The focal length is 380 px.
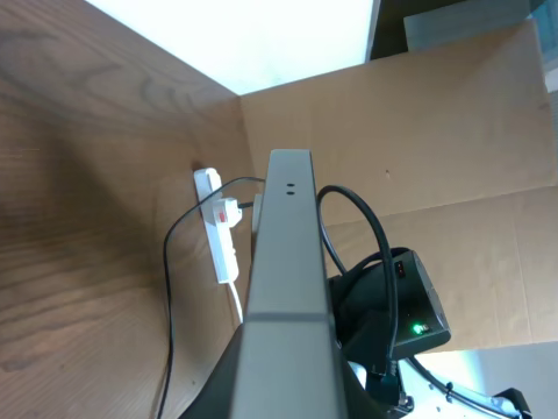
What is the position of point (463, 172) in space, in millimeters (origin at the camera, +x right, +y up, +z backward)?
(478, 95, -964)

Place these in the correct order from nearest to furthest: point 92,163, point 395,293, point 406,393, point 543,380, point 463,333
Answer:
point 395,293
point 406,393
point 92,163
point 463,333
point 543,380

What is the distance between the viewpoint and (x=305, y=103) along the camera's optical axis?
1.058 metres

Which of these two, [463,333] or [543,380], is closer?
[463,333]

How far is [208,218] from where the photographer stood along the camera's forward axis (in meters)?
0.674

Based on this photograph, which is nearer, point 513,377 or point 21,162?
point 21,162

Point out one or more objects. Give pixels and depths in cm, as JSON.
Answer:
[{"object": "brown cardboard wall", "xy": [440, 128], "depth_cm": 96.9}, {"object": "socket", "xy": [220, 227], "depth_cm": 68.0}]

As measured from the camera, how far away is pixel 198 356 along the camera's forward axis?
0.563 metres

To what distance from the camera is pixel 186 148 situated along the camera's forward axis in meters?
0.677

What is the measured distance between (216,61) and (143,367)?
1.987 feet

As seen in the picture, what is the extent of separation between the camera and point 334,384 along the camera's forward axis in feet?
0.208

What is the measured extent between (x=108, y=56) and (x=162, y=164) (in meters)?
0.160

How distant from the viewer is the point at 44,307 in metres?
0.321

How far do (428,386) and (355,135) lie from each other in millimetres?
779

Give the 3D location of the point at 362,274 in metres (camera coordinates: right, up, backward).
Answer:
(0.057, -0.045, -0.260)

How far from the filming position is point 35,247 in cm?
32.4

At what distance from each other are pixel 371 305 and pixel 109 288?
29.0 cm

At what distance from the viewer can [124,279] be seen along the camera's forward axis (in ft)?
1.423
